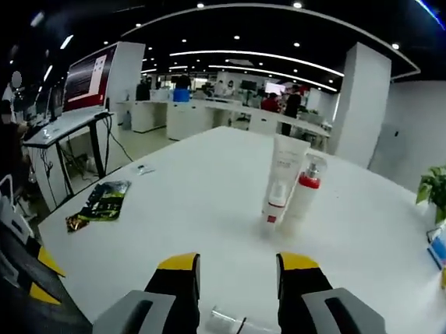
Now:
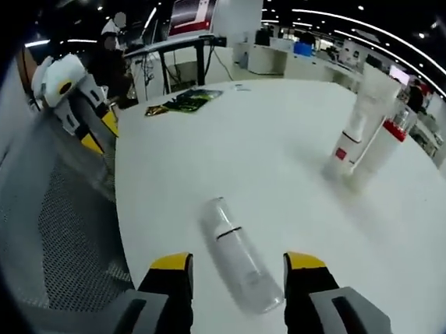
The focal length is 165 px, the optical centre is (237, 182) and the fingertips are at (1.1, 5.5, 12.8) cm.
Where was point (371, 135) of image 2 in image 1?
[290, 192]
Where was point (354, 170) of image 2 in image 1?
[283, 220]
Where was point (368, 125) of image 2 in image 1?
[288, 189]
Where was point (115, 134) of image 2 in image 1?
[59, 273]
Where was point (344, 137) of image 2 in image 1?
[270, 206]
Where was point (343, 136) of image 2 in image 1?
[269, 206]
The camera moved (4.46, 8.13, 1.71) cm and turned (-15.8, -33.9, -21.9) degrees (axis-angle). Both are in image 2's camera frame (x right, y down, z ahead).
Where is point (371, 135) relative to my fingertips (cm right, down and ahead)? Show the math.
Same point in image 1: (290, 192)
Lens distortion: too large to triangulate
Depth ≈ 16.8 cm
Right of the camera ≈ 18.8 cm
Down from the camera ≈ -6.8 cm
From the fingertips = (right, down, depth) − fingertips = (18.8, -6.8, 16.8) − (1.1, 5.5, 12.8) = (17.7, -12.3, 4.0) cm
Between the fingers? no
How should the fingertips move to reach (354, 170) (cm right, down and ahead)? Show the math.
Same point in image 1: (283, 220)
Lens distortion: too large to triangulate
Depth ≈ 21.3 cm
Right of the camera ≈ 18.4 cm
Down from the camera ≈ -1.9 cm
From the fingertips = (right, down, depth) − fingertips = (18.4, -1.9, 21.3) − (1.1, 5.5, 12.8) = (17.3, -7.4, 8.5) cm
Between the fingers? no
